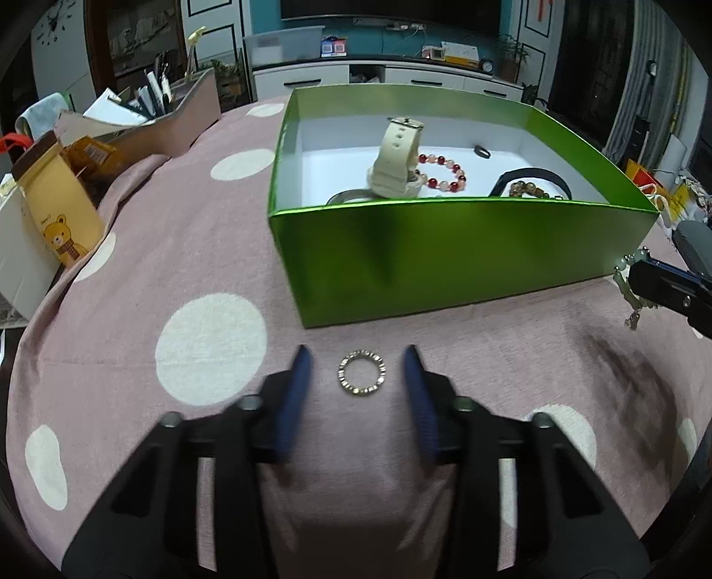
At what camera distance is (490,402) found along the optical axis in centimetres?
11.2

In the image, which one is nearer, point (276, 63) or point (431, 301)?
point (431, 301)

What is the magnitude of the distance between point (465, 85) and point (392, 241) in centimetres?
213.6

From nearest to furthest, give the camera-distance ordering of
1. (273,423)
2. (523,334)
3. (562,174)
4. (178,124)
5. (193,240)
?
1. (273,423)
2. (523,334)
3. (193,240)
4. (562,174)
5. (178,124)

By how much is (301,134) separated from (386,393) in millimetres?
242

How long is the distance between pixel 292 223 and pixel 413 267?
2.08 inches

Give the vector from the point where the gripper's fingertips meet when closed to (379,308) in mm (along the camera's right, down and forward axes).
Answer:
(12, -22, 2)

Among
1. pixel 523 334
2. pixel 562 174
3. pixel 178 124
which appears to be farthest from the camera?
pixel 178 124

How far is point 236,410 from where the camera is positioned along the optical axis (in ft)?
0.23

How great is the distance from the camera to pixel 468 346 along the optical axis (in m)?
0.13

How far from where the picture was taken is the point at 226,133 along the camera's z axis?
0.32 m

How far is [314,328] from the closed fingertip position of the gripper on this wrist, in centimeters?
2.5

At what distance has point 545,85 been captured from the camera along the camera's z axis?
1.65m

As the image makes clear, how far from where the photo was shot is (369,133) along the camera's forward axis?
0.25 m

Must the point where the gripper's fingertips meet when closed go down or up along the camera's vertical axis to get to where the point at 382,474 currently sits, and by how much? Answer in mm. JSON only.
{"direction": "down", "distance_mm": 47}

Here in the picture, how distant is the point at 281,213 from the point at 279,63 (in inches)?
71.34

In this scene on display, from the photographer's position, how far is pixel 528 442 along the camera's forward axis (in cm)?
5.9

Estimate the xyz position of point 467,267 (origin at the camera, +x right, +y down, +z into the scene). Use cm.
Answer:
(5.1, -0.7, 11.7)

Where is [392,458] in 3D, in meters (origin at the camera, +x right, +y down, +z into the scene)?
(0.016, 0.076, 0.099)

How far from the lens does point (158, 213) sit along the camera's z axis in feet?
0.69

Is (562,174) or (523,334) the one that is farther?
(562,174)

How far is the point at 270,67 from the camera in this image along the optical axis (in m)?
1.22

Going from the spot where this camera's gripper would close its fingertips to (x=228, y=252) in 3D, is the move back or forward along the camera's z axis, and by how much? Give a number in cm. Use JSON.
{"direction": "forward", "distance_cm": 4.3}

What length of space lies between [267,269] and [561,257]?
17.7 centimetres

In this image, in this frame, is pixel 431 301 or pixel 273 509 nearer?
pixel 273 509

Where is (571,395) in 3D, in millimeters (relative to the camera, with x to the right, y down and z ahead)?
(122, 64, 108)

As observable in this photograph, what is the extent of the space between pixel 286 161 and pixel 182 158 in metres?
0.27
